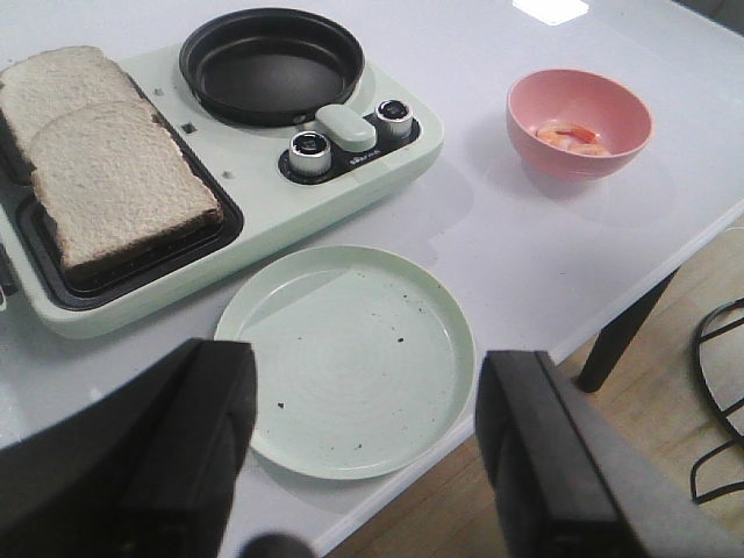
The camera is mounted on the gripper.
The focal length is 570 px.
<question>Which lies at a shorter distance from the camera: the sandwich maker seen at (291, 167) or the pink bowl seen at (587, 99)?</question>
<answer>The sandwich maker.</answer>
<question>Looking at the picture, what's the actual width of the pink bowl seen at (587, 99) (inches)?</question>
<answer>5.3 in.</answer>
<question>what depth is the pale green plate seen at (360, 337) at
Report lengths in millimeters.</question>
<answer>429 mm.</answer>
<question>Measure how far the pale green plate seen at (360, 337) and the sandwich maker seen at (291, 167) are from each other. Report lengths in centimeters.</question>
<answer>14.6 cm.</answer>
